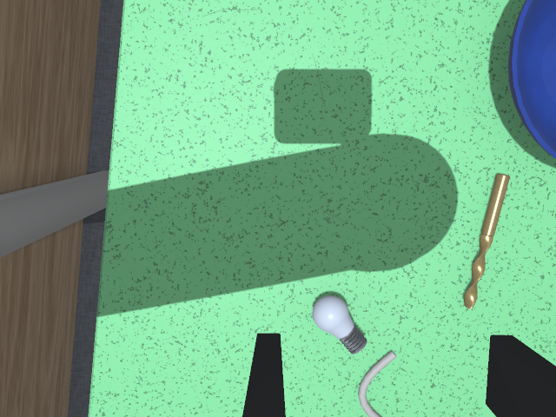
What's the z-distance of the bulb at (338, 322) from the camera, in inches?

Around 14.6 inches.

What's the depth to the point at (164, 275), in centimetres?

38.9 centimetres, roughly.

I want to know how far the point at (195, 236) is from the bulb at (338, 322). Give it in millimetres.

Looks like 126 millimetres.

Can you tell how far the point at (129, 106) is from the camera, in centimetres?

The depth is 36.9 centimetres.

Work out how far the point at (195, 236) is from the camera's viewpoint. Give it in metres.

It's roughly 0.385 metres from the lens.

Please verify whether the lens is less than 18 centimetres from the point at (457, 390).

No.

